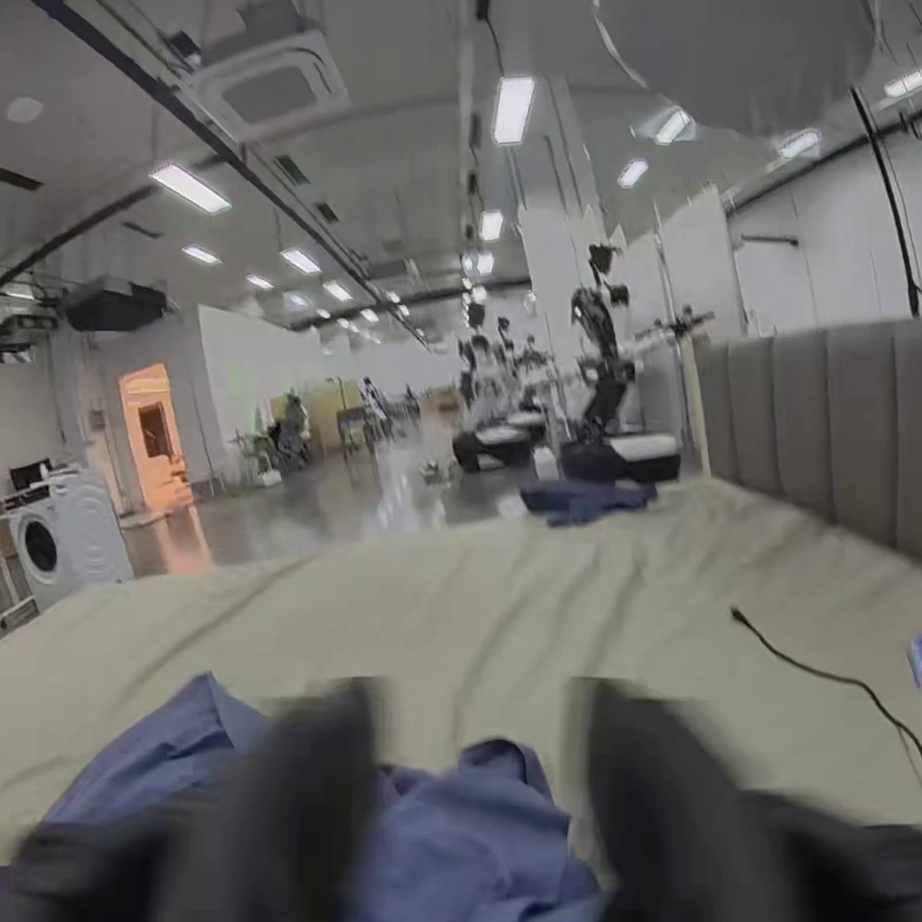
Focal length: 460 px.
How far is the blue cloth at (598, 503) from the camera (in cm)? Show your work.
Actual size ≈ 30.8 cm
Opposite edges: (524, 503), (648, 503)
Size in the image = 648 − 524 = 124 px
Depth = focal length × actual size ÷ size in the image = 460 × 30.8 ÷ 124 = 114.3 cm
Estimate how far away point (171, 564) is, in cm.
323.5
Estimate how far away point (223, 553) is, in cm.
331.6
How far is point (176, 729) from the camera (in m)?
0.451
